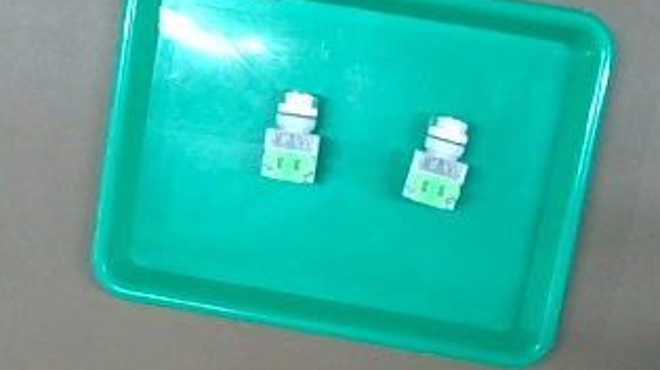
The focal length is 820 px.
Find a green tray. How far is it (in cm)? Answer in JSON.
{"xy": [333, 255], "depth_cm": 60.4}
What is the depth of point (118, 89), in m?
0.58
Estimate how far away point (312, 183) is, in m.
0.60
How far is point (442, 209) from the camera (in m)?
0.59
